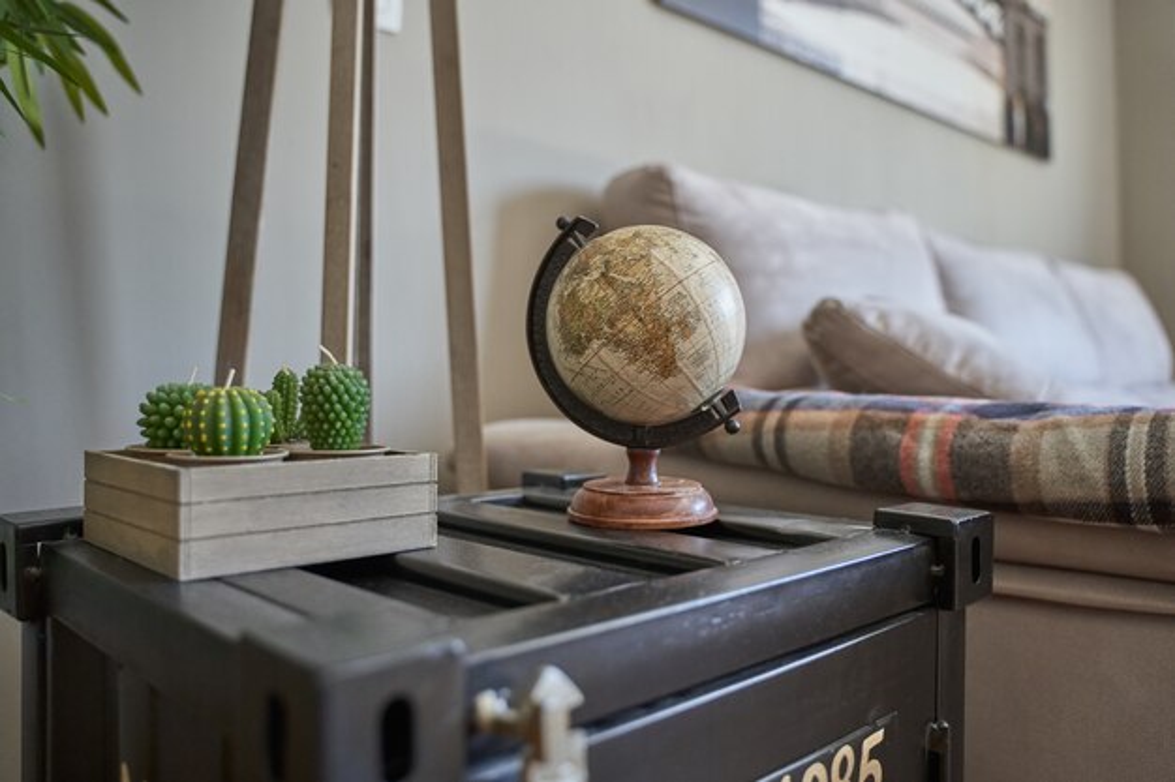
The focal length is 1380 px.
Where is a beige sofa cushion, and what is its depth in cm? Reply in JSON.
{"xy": [783, 255], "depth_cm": 177.8}
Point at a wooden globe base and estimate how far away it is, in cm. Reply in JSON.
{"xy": [642, 499], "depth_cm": 102.0}
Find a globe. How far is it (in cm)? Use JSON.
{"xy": [646, 325], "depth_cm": 96.5}
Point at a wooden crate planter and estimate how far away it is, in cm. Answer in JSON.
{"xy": [258, 511], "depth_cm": 86.2}
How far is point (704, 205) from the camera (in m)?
1.708
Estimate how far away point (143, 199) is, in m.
1.370
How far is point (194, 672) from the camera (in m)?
0.765
